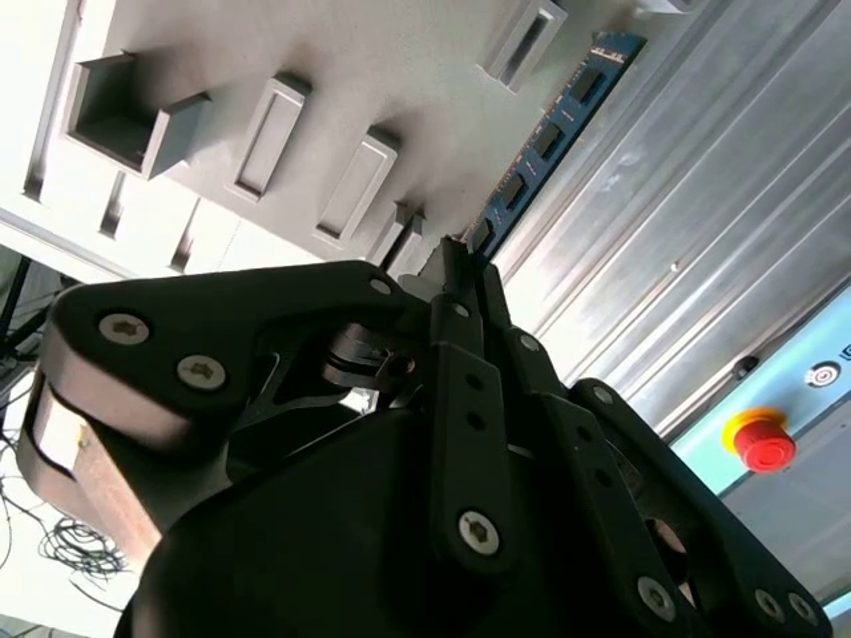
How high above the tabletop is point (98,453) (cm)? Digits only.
20.8

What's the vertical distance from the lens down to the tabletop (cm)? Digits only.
26.0

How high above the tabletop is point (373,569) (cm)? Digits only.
22.2

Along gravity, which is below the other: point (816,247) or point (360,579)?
point (816,247)

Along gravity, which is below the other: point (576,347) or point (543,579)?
point (576,347)

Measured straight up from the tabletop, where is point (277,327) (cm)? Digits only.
18.2

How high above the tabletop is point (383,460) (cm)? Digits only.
20.4

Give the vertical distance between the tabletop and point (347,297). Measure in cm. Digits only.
16.7

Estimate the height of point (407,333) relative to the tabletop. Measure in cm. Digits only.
16.4

